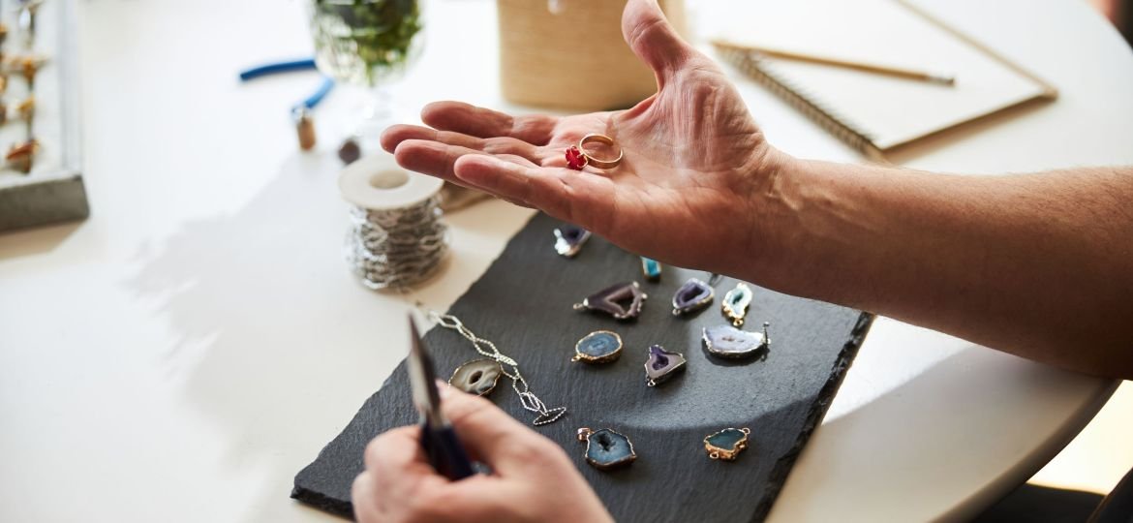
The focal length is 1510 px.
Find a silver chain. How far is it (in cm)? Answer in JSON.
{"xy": [505, 366], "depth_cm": 70.3}
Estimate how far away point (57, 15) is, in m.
0.963
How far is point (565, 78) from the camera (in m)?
0.896
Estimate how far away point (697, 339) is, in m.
0.713
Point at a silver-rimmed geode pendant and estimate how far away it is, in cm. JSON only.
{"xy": [617, 300], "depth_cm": 73.7}
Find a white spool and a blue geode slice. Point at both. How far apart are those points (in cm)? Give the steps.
White spool: pixel (392, 223), depth ≈ 74.9 cm
Blue geode slice: pixel (734, 341), depth ≈ 70.6 cm
Difference in the image plane ≈ 17.4 cm
Depth difference = 74.9 − 70.6 = 4.3 cm
Total distance = √(difference in the image plane² + depth difference²) = √(17.4² + 4.3²) = 17.9 cm
